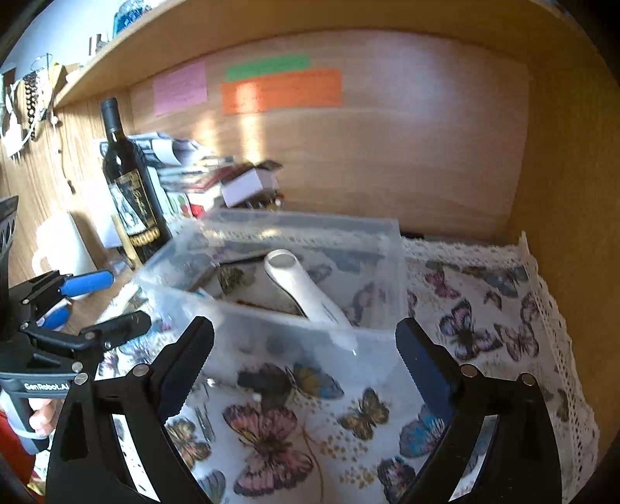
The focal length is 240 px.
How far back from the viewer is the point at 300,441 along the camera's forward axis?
146 millimetres

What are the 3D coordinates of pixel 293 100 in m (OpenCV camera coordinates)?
(-0.016, -0.244, 0.316)

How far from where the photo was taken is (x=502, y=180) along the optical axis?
28.0cm

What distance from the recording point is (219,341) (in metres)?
0.223

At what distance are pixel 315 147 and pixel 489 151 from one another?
0.289 metres

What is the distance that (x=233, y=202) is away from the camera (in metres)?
0.363

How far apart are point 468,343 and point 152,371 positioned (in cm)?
26.7

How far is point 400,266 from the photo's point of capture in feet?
0.635

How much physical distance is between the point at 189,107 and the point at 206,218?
0.803ft

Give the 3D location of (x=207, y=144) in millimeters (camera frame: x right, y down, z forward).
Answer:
(-184, -215, 394)

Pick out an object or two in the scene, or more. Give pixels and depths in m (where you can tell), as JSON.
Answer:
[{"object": "butterfly-print cloth", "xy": [484, 330], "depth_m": 0.202}, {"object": "dark wine bottle", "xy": [128, 186], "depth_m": 0.266}, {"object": "clear plastic bin", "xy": [271, 233]}, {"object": "white mug", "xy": [62, 244]}]

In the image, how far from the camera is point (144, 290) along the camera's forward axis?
20.7 cm

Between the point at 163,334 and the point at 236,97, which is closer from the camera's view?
the point at 163,334

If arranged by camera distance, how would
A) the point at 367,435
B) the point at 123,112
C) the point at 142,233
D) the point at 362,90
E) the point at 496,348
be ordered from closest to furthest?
the point at 367,435 → the point at 496,348 → the point at 362,90 → the point at 142,233 → the point at 123,112

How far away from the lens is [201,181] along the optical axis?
0.326 m

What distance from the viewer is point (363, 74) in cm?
26.5

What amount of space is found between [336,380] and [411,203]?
30.4 centimetres
